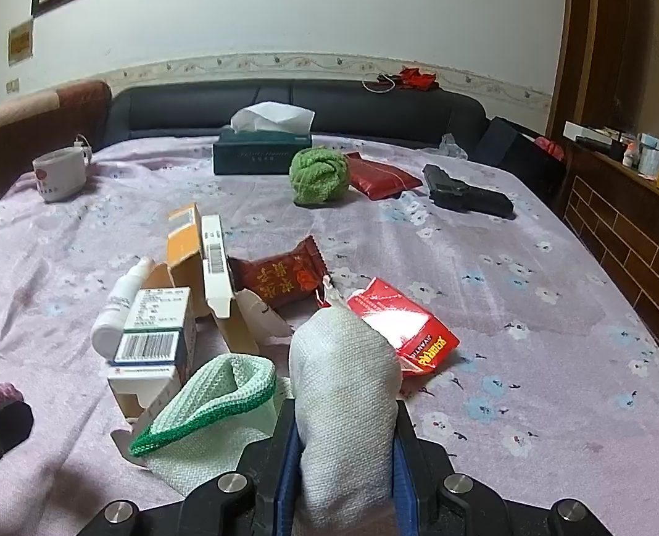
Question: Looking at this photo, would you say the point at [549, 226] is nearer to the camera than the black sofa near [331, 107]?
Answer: Yep

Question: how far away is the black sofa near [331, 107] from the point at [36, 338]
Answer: 1.466 m

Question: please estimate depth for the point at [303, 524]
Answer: 0.081 m

